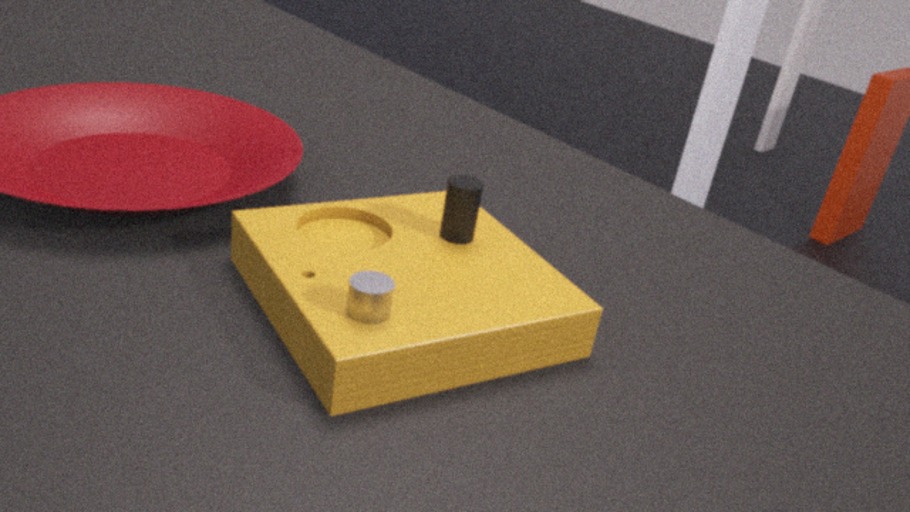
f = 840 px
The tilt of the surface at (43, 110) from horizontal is 29 degrees.
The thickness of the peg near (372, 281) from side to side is 19 millimetres.
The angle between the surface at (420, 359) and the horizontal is 90 degrees.
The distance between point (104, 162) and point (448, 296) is 258 millimetres.
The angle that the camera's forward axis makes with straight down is 62 degrees.
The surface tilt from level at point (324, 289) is 0 degrees.
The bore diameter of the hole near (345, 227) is 50 millimetres.
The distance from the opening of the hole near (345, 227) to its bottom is 7 millimetres.
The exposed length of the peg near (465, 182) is 31 millimetres.
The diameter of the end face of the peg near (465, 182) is 19 millimetres.
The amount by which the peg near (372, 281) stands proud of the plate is 15 millimetres.
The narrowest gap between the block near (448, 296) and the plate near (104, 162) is 19 millimetres.
